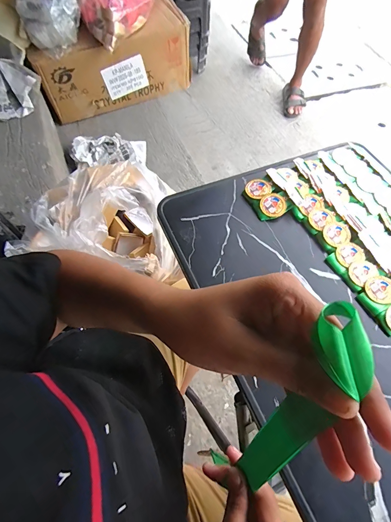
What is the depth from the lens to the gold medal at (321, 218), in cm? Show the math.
Edges: (307, 219), (334, 219)
Actual span across the line of sight ≈ 4.0 cm
Apparent span = 334 - 307 = 27 px
Focal length ≈ 300 px
Depth = focal length · actual span / apparent span = 300 · 4.0 / 27 = 44.4 cm
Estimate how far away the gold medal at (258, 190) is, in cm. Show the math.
Edges: (244, 189), (272, 189)
Actual span across the line of sight ≈ 4.3 cm
Apparent span = 272 - 244 = 28 px
Depth = focal length · actual span / apparent span = 300 · 4.3 / 28 = 46.1 cm
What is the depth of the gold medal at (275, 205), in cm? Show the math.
Edges: (259, 206), (287, 206)
Actual span across the line of sight ≈ 4.1 cm
Apparent span = 287 - 259 = 28 px
Depth = focal length · actual span / apparent span = 300 · 4.1 / 28 = 43.9 cm
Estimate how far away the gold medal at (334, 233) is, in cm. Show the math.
Edges: (322, 235), (351, 235)
Actual span across the line of sight ≈ 4.1 cm
Apparent span = 351 - 322 = 29 px
Depth = focal length · actual span / apparent span = 300 · 4.1 / 29 = 42.4 cm
